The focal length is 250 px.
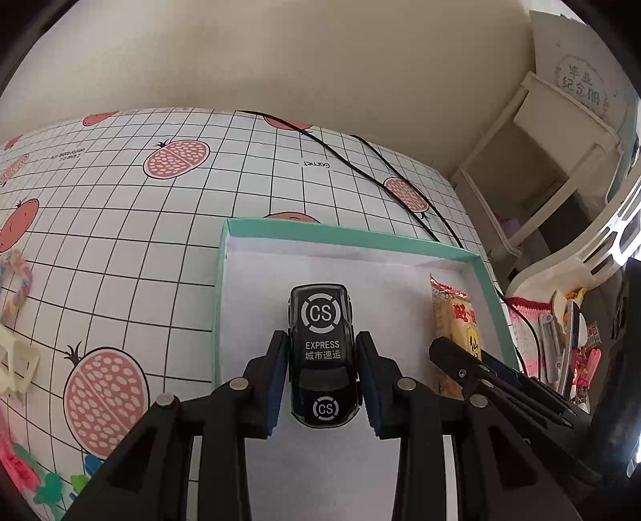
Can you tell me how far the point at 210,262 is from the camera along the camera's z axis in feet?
0.50

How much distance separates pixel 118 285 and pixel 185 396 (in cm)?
8.3

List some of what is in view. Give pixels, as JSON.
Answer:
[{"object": "cream clip", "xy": [16, 369]}, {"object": "pastel braided cord", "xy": [18, 277]}, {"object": "shallow teal-rimmed box", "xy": [222, 281]}]

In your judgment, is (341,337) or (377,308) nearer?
(341,337)

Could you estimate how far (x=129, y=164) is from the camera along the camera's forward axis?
0.549ft

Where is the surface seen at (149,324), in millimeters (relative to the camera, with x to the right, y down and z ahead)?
(-100, 29, 118)

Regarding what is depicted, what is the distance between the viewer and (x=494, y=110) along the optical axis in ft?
0.97

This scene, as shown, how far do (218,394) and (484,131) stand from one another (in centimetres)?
55.0

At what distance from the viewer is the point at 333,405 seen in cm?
9.5

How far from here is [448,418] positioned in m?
0.06

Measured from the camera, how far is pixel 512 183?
0.41 meters

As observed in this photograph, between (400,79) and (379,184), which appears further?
(400,79)

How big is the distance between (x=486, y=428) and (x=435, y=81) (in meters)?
0.46

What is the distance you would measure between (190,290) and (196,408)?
0.09 meters

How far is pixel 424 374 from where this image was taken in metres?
0.16

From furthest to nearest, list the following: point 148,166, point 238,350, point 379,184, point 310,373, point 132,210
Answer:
point 379,184
point 148,166
point 132,210
point 238,350
point 310,373

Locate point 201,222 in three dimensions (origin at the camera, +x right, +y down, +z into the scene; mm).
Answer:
(-87, -40, 164)

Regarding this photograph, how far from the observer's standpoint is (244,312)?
0.14 meters
